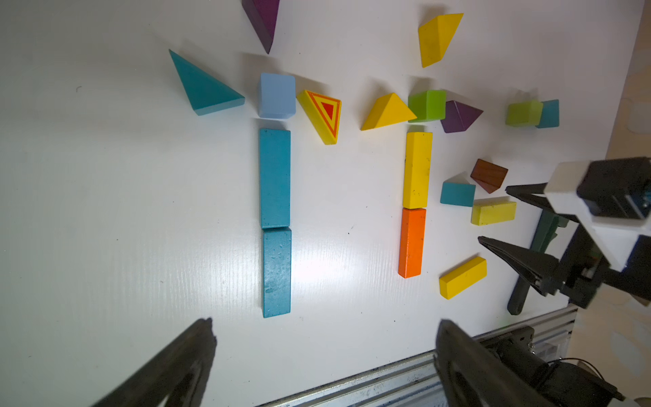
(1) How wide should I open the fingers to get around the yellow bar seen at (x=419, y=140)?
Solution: 3.3 cm
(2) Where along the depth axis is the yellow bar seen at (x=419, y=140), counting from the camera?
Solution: 28.0 cm
